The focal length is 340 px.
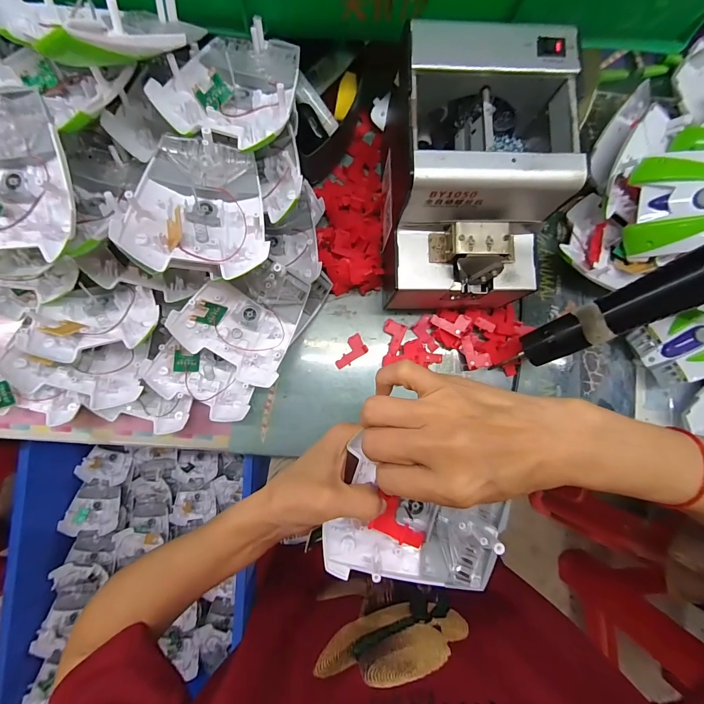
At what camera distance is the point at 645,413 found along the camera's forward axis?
0.366 metres

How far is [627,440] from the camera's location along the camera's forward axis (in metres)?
0.188

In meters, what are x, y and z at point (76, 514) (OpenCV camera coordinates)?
(-0.569, 0.335, 0.699)

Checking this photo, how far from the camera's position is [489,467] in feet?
0.541

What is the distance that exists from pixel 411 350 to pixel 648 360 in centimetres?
24.7

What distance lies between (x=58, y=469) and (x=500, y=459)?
0.844 meters

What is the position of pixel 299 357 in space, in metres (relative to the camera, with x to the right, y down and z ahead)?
(-0.055, 0.005, 0.352)

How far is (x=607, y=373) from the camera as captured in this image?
37.0cm

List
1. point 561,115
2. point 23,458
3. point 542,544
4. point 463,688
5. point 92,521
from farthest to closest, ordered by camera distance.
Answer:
point 542,544
point 92,521
point 23,458
point 561,115
point 463,688

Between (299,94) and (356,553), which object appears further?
(299,94)

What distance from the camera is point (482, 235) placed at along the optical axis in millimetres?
268

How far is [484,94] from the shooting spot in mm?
252

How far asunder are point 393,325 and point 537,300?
16.4 centimetres

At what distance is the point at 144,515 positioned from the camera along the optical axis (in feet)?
2.490

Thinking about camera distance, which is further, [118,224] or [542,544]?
[542,544]

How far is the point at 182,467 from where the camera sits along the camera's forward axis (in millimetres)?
779

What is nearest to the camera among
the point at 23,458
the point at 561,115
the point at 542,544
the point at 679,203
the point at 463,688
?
the point at 463,688

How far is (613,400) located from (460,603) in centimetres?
26.5

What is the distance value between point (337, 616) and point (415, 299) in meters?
0.293

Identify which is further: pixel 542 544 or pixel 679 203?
pixel 542 544

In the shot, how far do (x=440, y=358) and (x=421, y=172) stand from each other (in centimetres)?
19.2

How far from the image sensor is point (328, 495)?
202mm

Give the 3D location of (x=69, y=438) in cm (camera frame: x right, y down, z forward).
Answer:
(-28.3, 8.7, 34.0)
